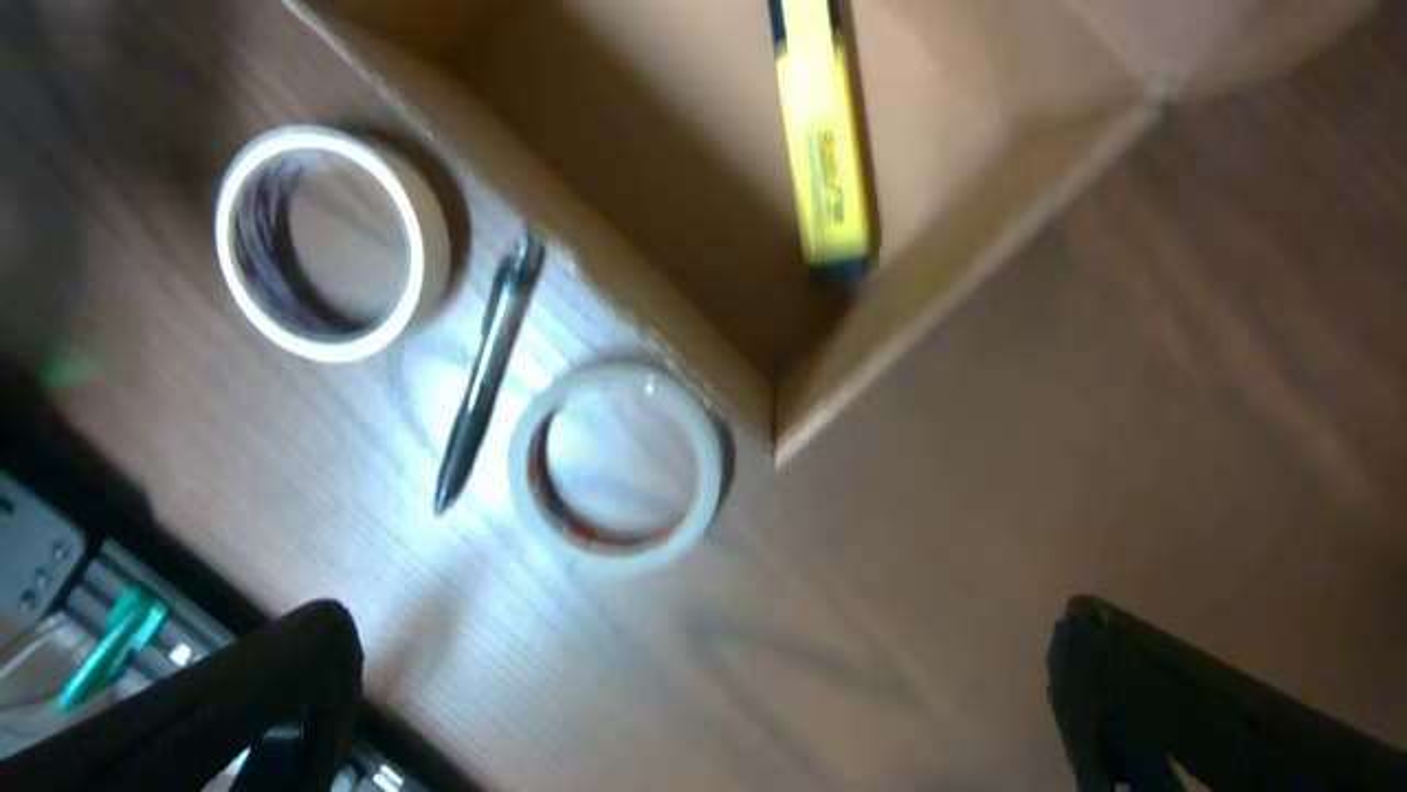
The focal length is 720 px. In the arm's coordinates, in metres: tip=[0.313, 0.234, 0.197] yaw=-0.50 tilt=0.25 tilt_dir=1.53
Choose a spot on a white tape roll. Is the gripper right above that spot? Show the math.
White tape roll: pixel (319, 337)
Going straight down, the gripper lands at: (746, 418)
Error right in the image ≈ -0.185 m
Error up in the image ≈ 0.015 m
Image right, in the arm's axes = (cos(yaw), sin(yaw)) = (cos(-0.50), sin(-0.50)) = (0.878, -0.479)
Image up, in the arm's axes = (-sin(yaw), cos(yaw)) = (0.479, 0.878)
Move = error right · image right + error up · image up = -0.185 · (0.878, -0.479) + 0.015 · (0.479, 0.878) = (-0.155, 0.102) m
Goal = tip + move = (0.313, 0.234) + (-0.155, 0.102) = (0.158, 0.336) m
Length of the move = √((-0.155)² + 0.102²) = 0.186 m
Lined up (within 0.02 m)? 0.186 ≥ 0.02, so no
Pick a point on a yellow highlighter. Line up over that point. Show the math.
Yellow highlighter: pixel (814, 62)
Going straight down, the gripper lands at: (746, 418)
Error right in the image ≈ 0.020 m
Error up in the image ≈ 0.116 m
Image right, in the arm's axes = (cos(yaw), sin(yaw)) = (cos(-0.50), sin(-0.50)) = (0.878, -0.479)
Image up, in the arm's axes = (-sin(yaw), cos(yaw)) = (0.479, 0.878)
Move = error right · image right + error up · image up = 0.020 · (0.878, -0.479) + 0.116 · (0.479, 0.878) = (0.073, 0.092) m
Goal = tip + move = (0.313, 0.234) + (0.073, 0.092) = (0.386, 0.326) m
Length of the move = √(0.073² + 0.092²) = 0.117 m
Lined up already (within 0.02 m)? 0.117 ≥ 0.02, so no
